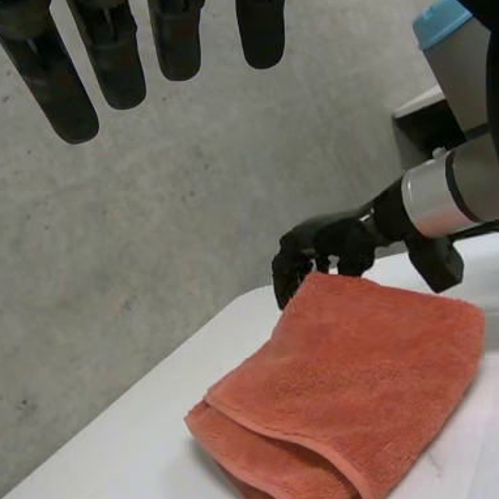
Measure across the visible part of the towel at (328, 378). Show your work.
Actual size ≈ 15.2 cm
Edge pixels: (275, 332), (417, 456)
Size in pixels = √((417 − 275)² + (456 − 332)²) = 189 px
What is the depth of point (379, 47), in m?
1.736
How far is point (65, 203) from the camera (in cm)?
74.3
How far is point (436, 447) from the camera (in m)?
0.362
